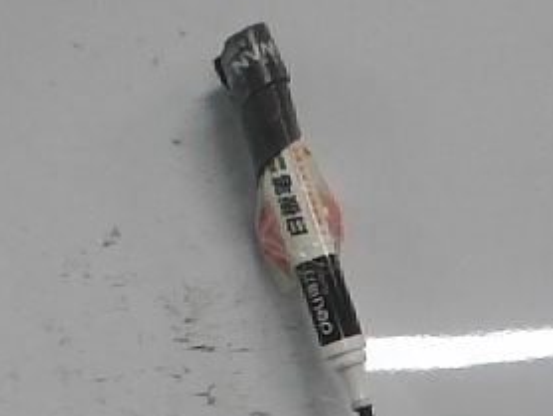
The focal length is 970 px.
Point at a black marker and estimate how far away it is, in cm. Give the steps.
Location: (299, 213)
Opposite edges: (249, 26), (335, 370)
Size in the image = √((335 − 249)² + (370 − 26)²) = 355 px
True size ≈ 11.6 cm
Depth = focal length × true size ÷ size in the image = 970 × 11.6 ÷ 355 = 31.7 cm
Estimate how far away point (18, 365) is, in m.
0.34
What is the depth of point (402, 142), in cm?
34.4
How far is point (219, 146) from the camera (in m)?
0.35
